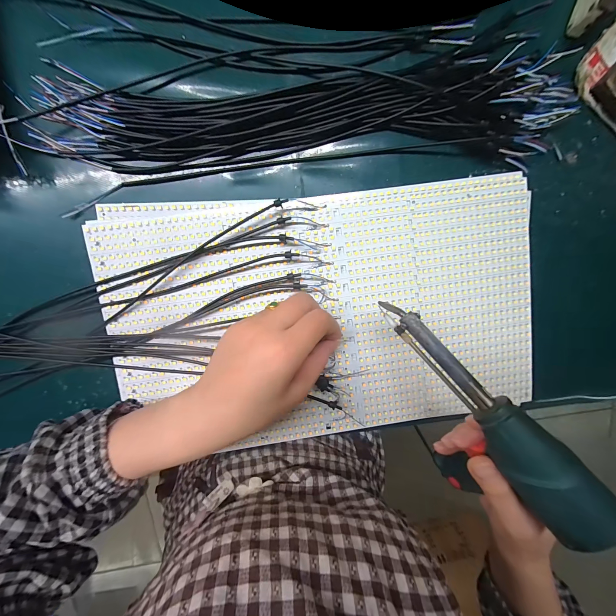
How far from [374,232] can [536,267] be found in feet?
0.565

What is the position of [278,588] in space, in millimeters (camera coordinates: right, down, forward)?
(-18, 173, 163)

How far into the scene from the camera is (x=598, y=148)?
0.260 m

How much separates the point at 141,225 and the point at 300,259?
150 millimetres

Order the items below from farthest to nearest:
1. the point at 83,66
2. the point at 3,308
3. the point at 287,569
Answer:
the point at 3,308 > the point at 83,66 > the point at 287,569

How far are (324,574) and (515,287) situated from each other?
299 millimetres

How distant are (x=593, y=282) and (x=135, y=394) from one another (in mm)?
496

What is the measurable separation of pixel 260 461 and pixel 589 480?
276mm

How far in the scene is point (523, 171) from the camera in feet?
0.853

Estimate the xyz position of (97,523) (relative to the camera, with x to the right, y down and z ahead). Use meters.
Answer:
(-0.153, 0.157, 0.192)

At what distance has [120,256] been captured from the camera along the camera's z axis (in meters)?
0.245

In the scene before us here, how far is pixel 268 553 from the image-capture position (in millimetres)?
178

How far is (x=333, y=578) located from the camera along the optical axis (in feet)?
0.567

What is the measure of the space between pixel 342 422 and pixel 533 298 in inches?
9.28

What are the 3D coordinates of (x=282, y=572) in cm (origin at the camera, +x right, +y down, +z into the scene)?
(-1.6, 16.9, 16.9)

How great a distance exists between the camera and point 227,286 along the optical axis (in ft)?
0.839

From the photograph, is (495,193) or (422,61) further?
(495,193)

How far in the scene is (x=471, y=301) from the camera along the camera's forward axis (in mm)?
272

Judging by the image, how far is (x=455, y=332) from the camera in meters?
0.276

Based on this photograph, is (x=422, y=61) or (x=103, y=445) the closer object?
(x=103, y=445)

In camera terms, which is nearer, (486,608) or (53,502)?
(53,502)

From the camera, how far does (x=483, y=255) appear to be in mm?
267

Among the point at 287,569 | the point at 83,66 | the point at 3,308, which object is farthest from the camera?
the point at 3,308
